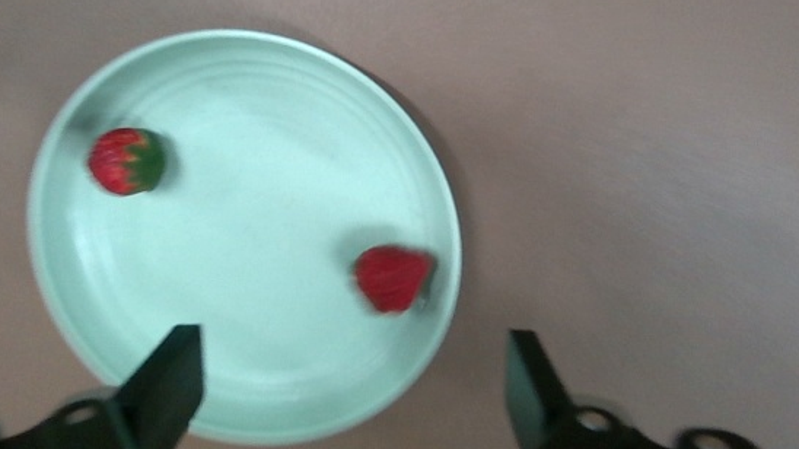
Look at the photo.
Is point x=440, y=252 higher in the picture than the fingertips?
Yes

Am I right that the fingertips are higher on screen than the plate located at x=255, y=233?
No

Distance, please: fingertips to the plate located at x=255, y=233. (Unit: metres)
Approximately 0.128 m

